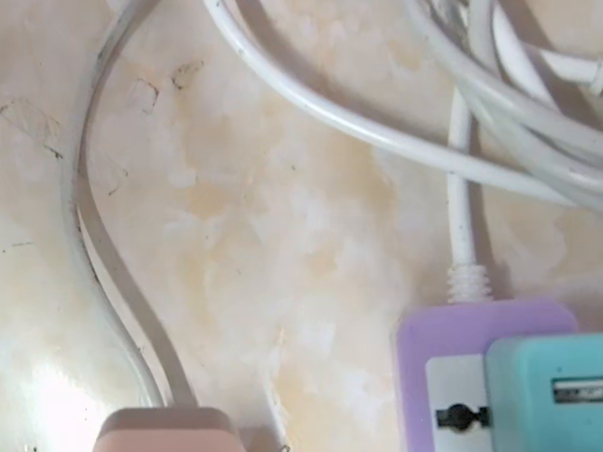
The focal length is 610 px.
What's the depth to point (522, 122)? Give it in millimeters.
200

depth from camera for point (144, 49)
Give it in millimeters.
253

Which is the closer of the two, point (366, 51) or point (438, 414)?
point (438, 414)

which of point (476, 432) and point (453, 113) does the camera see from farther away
point (453, 113)

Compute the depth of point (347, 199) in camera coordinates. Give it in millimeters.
233

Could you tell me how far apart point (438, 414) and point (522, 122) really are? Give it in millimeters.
84

